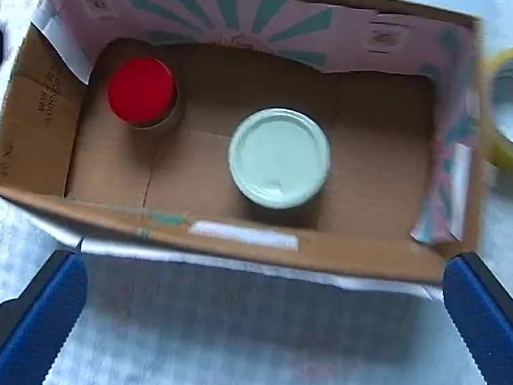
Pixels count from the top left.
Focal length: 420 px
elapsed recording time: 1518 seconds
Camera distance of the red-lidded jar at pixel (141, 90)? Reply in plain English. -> About 12.1 inches from the camera.
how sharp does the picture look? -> a bit soft and blurry
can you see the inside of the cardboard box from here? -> yes, the box is open at the top so its inside is visible.
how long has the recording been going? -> it's been going for 1518 seconds.
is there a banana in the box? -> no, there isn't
